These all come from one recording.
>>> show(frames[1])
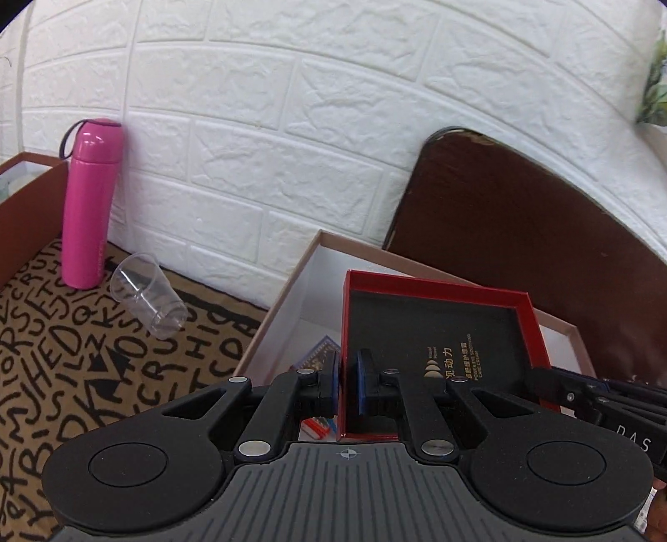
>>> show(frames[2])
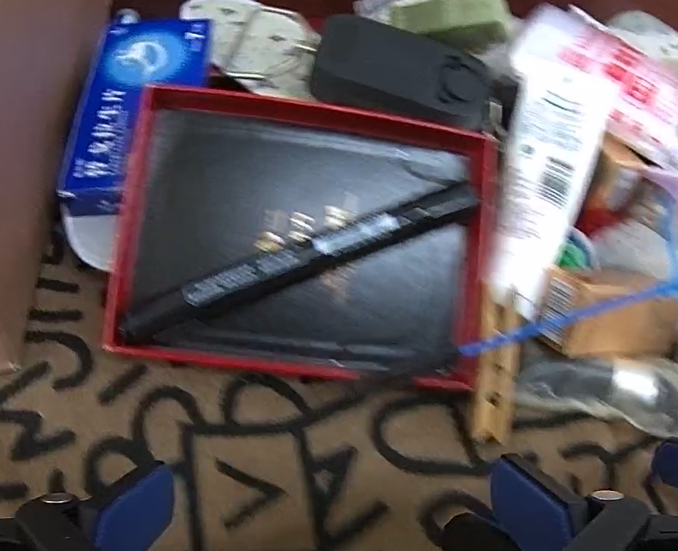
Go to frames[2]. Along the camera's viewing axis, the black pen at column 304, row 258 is 21.2 centimeters out.
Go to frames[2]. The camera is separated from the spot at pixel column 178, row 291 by 20.2 centimeters.
